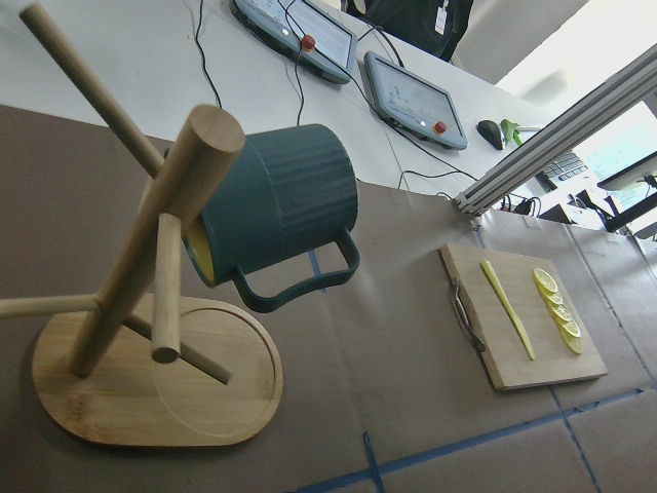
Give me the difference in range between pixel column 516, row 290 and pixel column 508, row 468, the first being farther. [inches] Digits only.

8.5

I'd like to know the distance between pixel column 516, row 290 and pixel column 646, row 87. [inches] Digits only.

14.2

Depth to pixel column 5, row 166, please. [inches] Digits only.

17.3

